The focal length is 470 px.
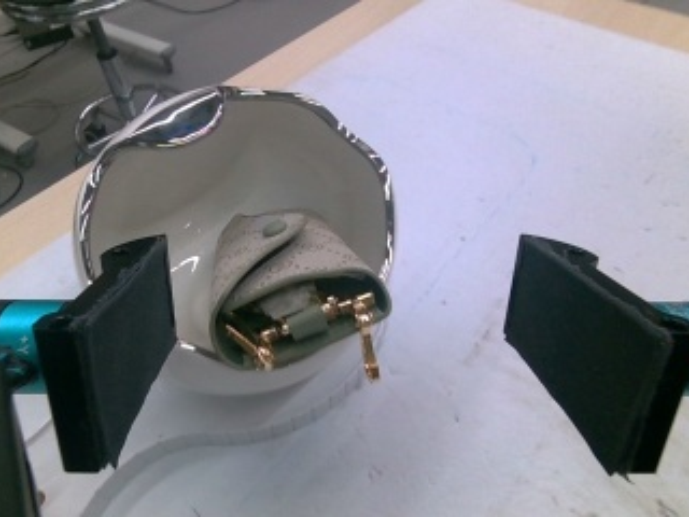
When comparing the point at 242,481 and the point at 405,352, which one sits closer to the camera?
the point at 242,481

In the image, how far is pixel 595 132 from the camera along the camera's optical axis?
36.8 cm

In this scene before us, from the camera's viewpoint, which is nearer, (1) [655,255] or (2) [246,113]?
(2) [246,113]

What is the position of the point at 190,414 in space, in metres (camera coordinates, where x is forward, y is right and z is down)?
(0.212, -0.072, 0.073)

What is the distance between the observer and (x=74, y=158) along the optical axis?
4.153 feet

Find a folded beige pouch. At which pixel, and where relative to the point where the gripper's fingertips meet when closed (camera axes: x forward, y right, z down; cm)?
[296, 285], offset (4.5, -1.5, 0.2)

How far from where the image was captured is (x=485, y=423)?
0.228m

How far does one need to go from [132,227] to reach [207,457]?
11.2cm

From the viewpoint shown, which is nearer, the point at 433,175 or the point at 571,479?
the point at 571,479

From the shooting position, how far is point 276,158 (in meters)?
0.238

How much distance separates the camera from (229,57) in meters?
1.593

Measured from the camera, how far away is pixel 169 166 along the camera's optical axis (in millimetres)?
201

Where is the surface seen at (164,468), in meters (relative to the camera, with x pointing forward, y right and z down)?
(0.208, -0.083, 0.097)

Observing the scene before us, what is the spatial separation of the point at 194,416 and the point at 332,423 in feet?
0.214

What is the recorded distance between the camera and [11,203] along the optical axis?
45.30 inches

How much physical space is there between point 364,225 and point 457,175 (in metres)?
0.141

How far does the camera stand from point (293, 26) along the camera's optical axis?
1733mm

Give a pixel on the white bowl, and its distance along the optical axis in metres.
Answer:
(134, 203), 0.197 metres

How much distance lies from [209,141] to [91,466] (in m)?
0.172
